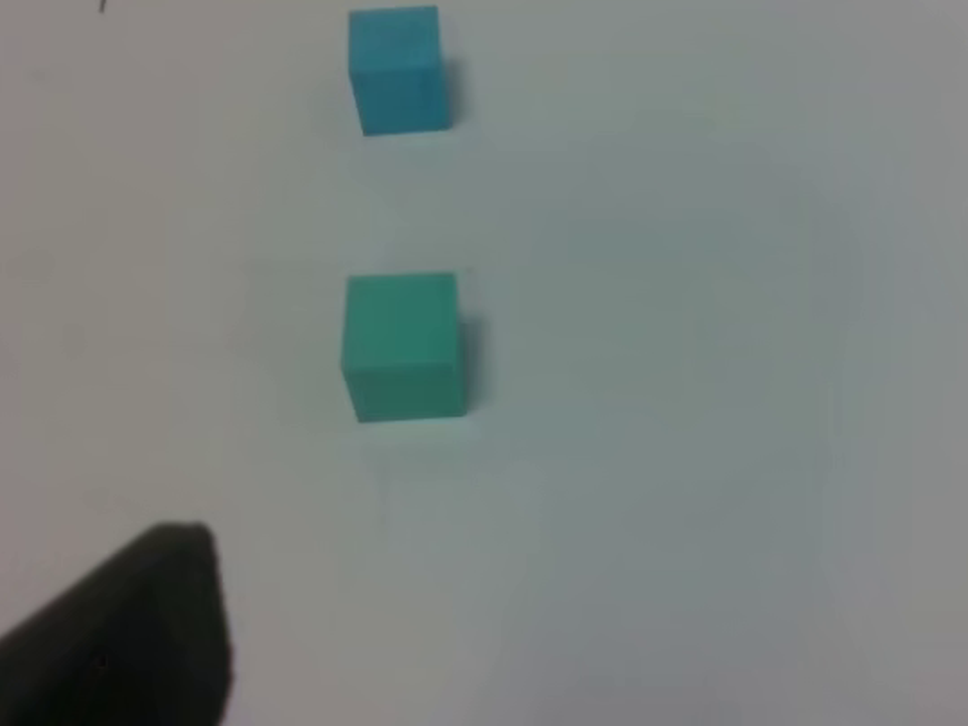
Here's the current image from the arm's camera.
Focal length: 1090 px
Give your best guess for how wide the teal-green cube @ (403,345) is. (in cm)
4.2 centimetres.
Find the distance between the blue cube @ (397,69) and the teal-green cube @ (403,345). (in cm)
14.7 centimetres.
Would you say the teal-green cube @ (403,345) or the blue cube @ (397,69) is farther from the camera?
The blue cube.
